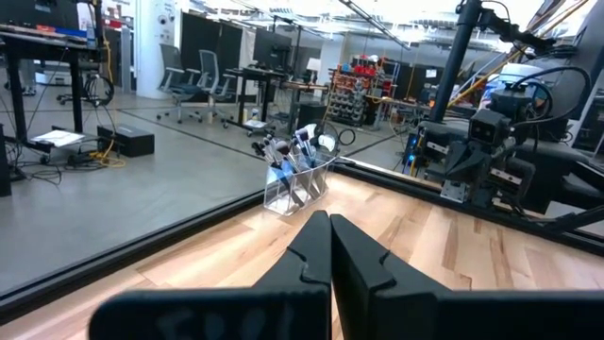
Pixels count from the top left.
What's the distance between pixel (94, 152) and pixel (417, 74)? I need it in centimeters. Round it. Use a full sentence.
Between pixel (94, 152) and pixel (417, 74), the distance is 340cm.

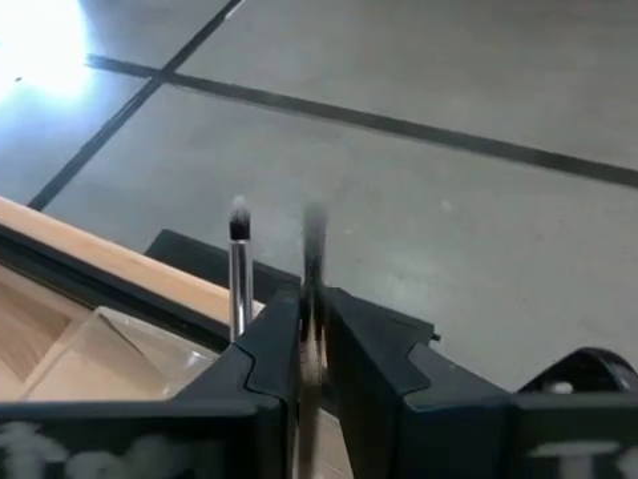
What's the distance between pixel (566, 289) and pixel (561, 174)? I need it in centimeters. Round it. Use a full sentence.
Between pixel (566, 289) and pixel (561, 174), the distance is 40cm.

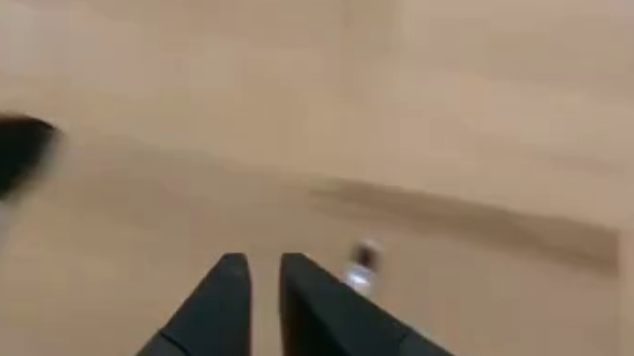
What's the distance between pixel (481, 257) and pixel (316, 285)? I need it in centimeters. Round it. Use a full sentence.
Between pixel (481, 257) and pixel (316, 285), the distance is 10cm.

